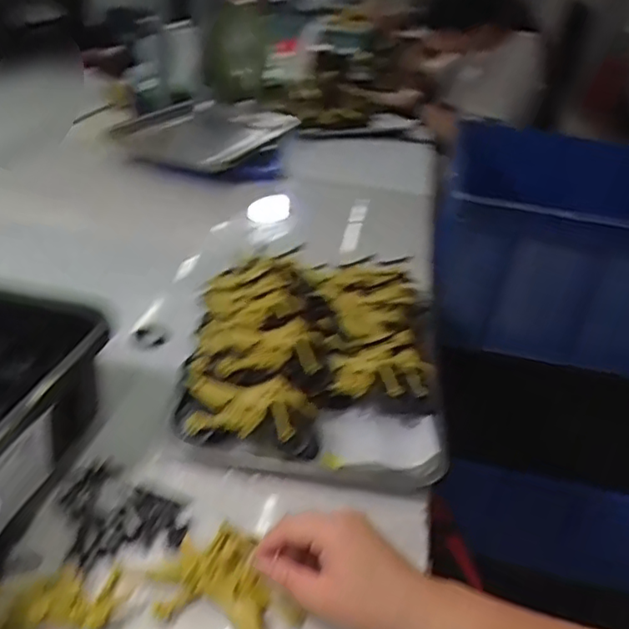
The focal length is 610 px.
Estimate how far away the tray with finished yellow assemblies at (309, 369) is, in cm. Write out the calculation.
Opposite edges: (172, 418), (441, 418)
Actual size ≈ 29.0 cm
Size in pixels = 441 − 172 = 269 px
Depth = focal length × actual size / size in pixels = 610 × 29.0 / 269 = 65.8 cm
